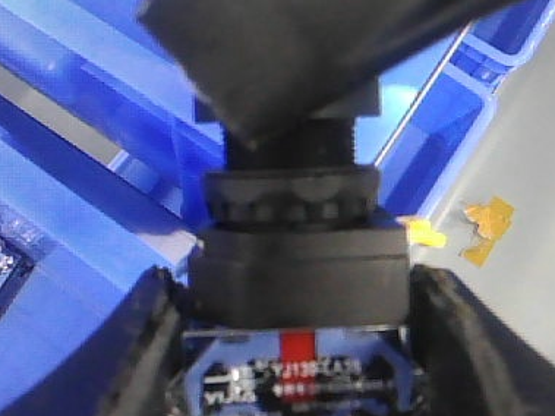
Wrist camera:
Prompt: If I drew a straight line from point (243, 49) to point (8, 65), how long would it be?
[1] 0.209 m
[2] 0.083 m
[3] 0.132 m
[4] 0.333 m
Response: 1

Prompt: delta depth point (483, 25) vs point (66, 66)?
[1] 0.881 m
[2] 0.506 m
[3] 2.668 m
[4] 1.533 m
Response: 1

Prompt: Estimate how far from the lens point (334, 317) is.
[1] 0.153 m
[2] 0.217 m
[3] 0.076 m
[4] 0.108 m
Response: 4

Prompt: Point (390, 333) — depth?
[1] 0.110 m
[2] 0.073 m
Response: 1

Prompt: Please report the distance between the lens and point (243, 49).
[1] 0.088 m
[2] 0.015 m
[3] 0.049 m
[4] 0.027 m
Response: 1

Prompt: distance from point (66, 66) to point (390, 333)?
[1] 0.479 m
[2] 0.303 m
[3] 0.192 m
Response: 3

Prompt: How much distance separates the camera from point (8, 65)?
[1] 0.128 m
[2] 0.270 m
Response: 2

